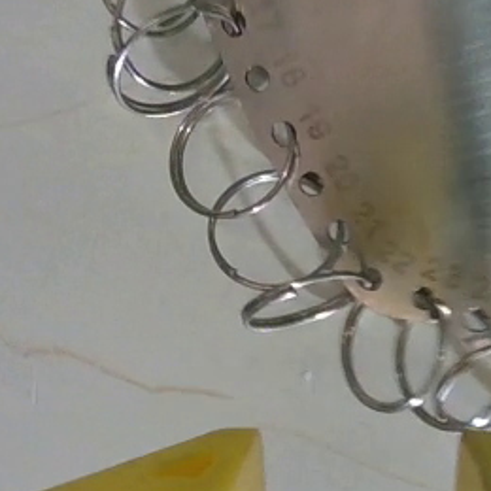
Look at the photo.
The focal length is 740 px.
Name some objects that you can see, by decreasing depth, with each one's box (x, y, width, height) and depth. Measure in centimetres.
1. silver metal ring: [242, 270, 136, 62]; 14.4 cm
2. silver metal ring: [395, 295, 64, 137]; 14.1 cm
3. silver metal ring: [340, 304, 70, 110]; 13.9 cm
4. silver metal ring: [170, 91, 130, 128]; 13.4 cm
5. silver metal ring: [106, 6, 123, 113]; 13.2 cm
6. silver metal ring: [110, 2, 115, 104]; 12.9 cm

